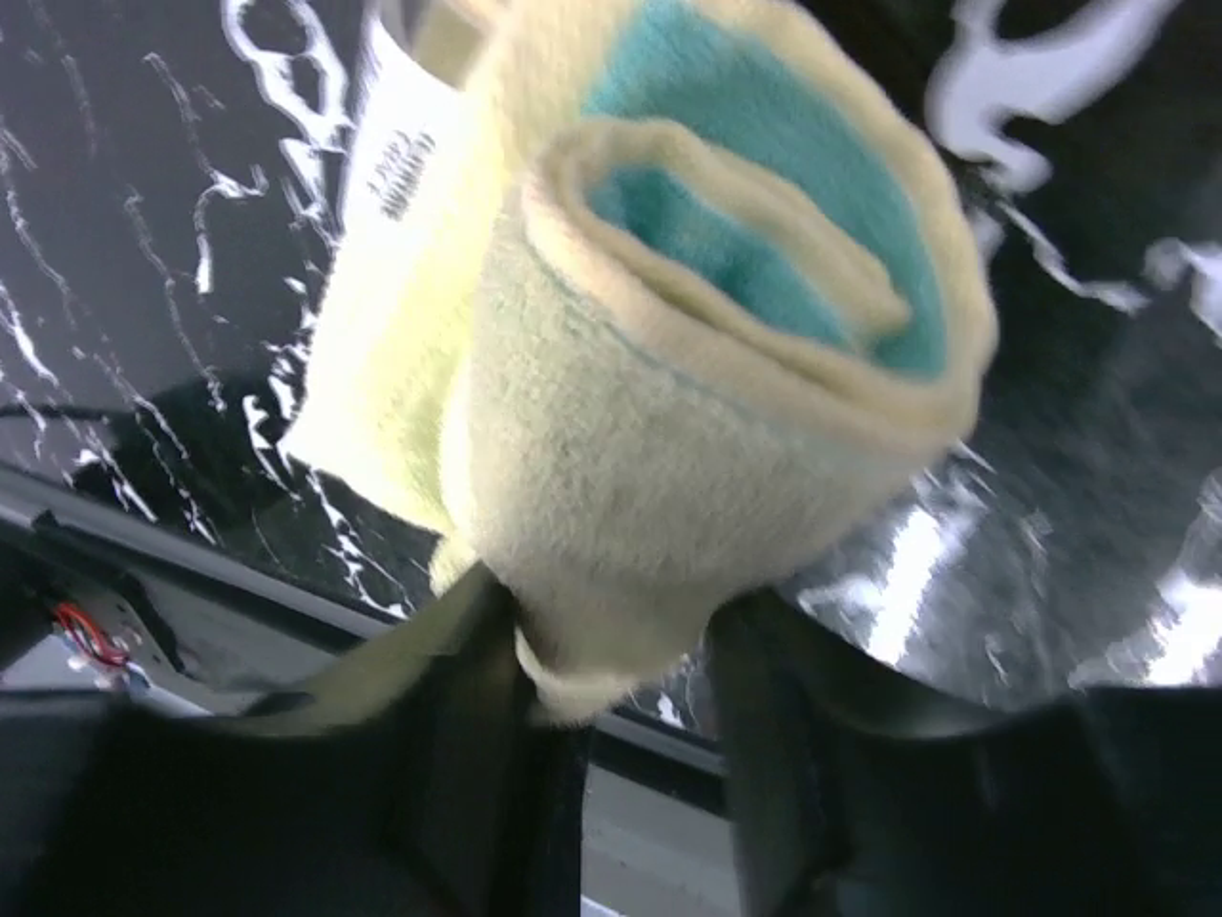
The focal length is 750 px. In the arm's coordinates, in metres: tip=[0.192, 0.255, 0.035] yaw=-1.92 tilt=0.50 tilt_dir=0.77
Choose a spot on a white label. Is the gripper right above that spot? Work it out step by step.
White label: pixel (405, 106)
Where the gripper would land: (609, 564)
Gap right in the image: about -0.041 m
Gap up in the image: about 0.080 m
Image right, in the arm's axes = (cos(yaw), sin(yaw)) = (cos(-1.92), sin(-1.92)) = (-0.342, -0.940)
Image up, in the arm's axes = (-sin(yaw), cos(yaw)) = (0.940, -0.342)
Move = gap right * image right + gap up * image up = -0.041 * (-0.342, -0.940) + 0.080 * (0.940, -0.342) = (0.089, 0.011) m
Target = tip + move = (0.192, 0.255) + (0.089, 0.011) = (0.281, 0.266) m
Distance to move = sqrt(0.089^2 + 0.011^2) = 0.090 m
Lined up (within 0.02 m)? 0.090 >= 0.02, so no
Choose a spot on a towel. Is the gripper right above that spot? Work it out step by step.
Towel: pixel (673, 323)
Where the gripper would land: (609, 564)
Gap right in the image: about 0.020 m
Gap up in the image: about 0.067 m
Image right, in the arm's axes = (cos(yaw), sin(yaw)) = (cos(-1.92), sin(-1.92)) = (-0.342, -0.940)
Image up, in the arm's axes = (-sin(yaw), cos(yaw)) = (0.940, -0.342)
Move = gap right * image right + gap up * image up = 0.020 * (-0.342, -0.940) + 0.067 * (0.940, -0.342) = (0.056, -0.042) m
Target = tip + move = (0.192, 0.255) + (0.056, -0.042) = (0.248, 0.213) m
Distance to move = sqrt(0.056^2 + (-0.042)^2) = 0.070 m
Lined up (within 0.02 m)? 0.070 >= 0.02, so no
